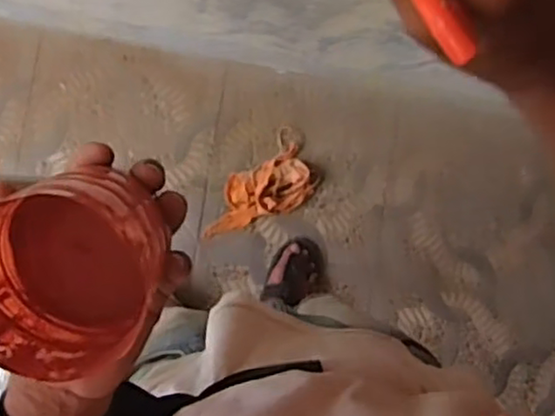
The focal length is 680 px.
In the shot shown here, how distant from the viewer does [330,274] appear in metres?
1.497

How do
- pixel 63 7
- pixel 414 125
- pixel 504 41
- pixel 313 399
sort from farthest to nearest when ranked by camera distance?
pixel 414 125 > pixel 63 7 > pixel 313 399 > pixel 504 41

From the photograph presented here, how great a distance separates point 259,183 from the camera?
57.56 inches

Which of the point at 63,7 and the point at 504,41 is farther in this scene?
the point at 63,7

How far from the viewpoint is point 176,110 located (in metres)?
1.464

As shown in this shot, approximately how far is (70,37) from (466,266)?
992 millimetres

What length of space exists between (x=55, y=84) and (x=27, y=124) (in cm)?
10.3

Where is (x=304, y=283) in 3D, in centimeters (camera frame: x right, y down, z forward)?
(5.9, 16.3, 147.5)

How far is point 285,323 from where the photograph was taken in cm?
57.3

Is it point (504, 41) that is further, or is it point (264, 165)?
point (264, 165)

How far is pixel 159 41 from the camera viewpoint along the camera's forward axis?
4.727 feet

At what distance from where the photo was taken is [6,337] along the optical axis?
326 millimetres

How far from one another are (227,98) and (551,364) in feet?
3.150

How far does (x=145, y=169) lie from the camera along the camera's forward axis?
15.53 inches

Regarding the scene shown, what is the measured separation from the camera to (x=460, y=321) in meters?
1.539

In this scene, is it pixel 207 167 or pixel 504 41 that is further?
pixel 207 167

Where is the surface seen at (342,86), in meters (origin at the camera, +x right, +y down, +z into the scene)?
(0.140, -0.264, 1.470)

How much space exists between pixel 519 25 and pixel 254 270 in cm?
117.2

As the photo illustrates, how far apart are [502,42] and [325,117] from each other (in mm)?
1149

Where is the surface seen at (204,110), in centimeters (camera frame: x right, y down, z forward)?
(-15.9, -21.3, 147.2)

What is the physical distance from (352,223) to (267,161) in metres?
0.234

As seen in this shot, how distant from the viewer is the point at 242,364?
1.632 feet

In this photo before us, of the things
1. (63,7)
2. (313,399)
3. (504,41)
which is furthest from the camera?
(63,7)
